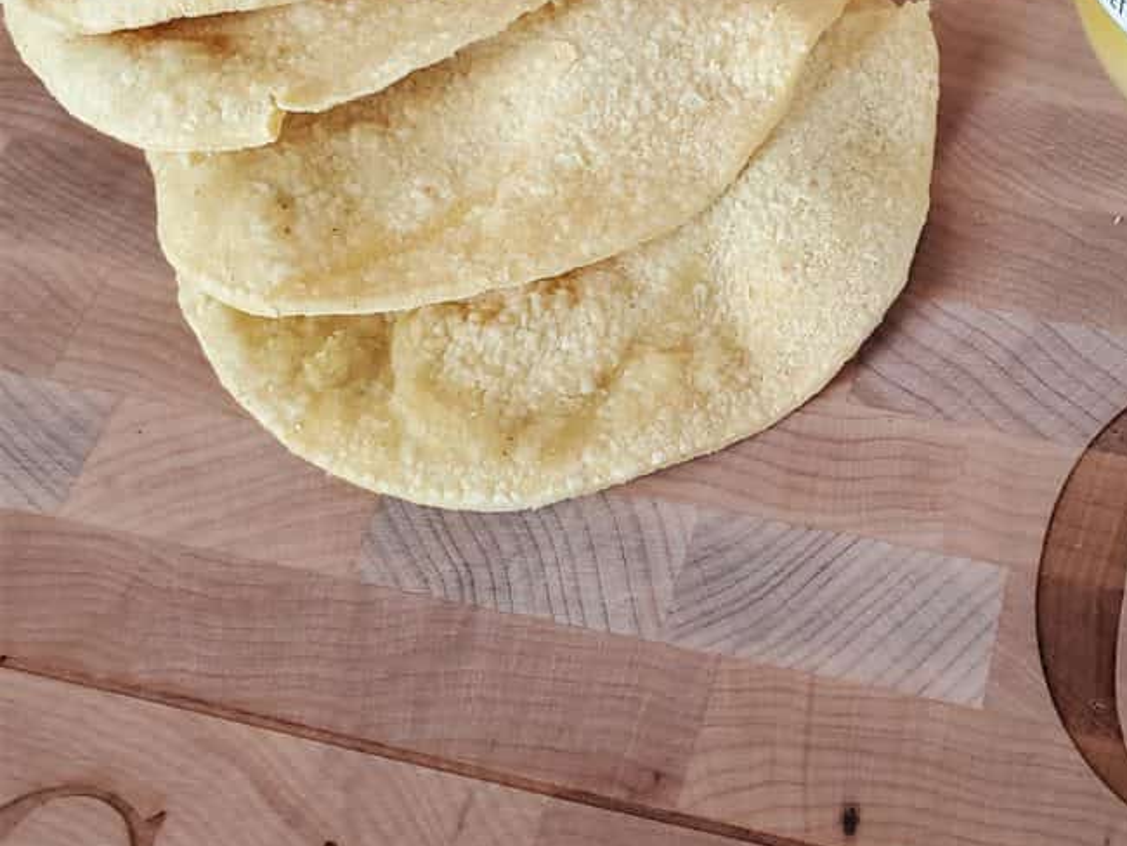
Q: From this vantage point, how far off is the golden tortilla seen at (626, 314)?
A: About 13.9 inches.
